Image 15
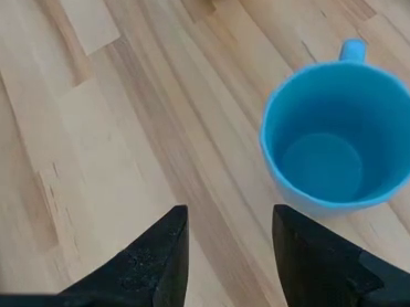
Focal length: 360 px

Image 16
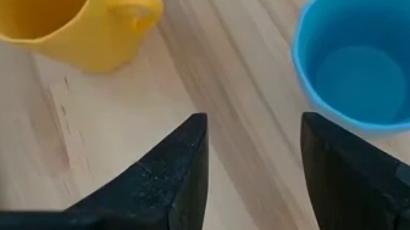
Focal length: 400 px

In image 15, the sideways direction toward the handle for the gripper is right.
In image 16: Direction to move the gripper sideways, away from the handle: right.
